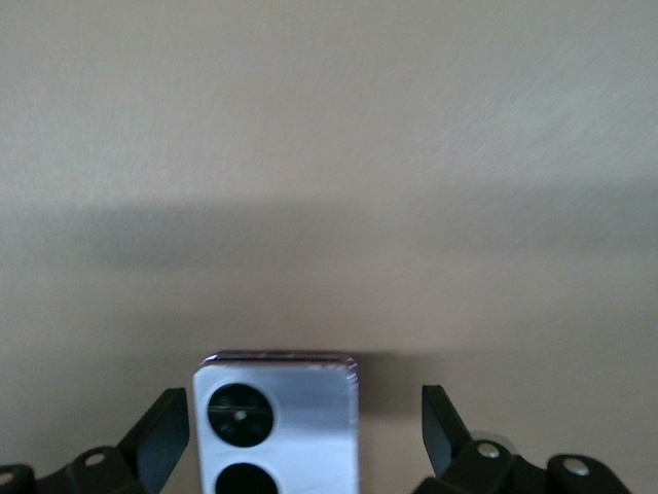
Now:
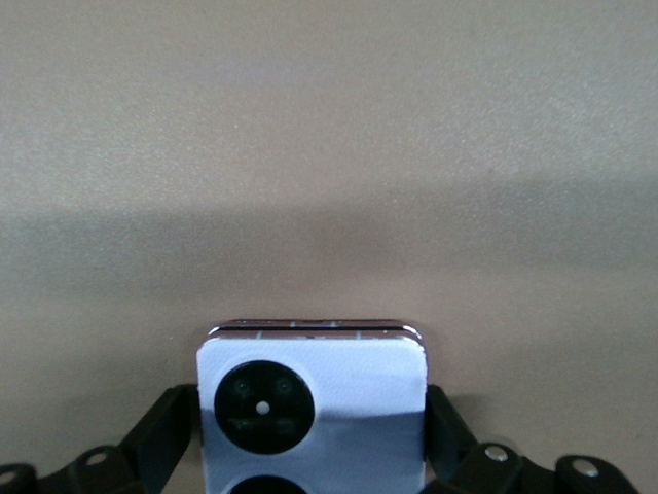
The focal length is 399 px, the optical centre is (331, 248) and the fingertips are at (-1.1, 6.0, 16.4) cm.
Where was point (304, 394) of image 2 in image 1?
[269, 406]
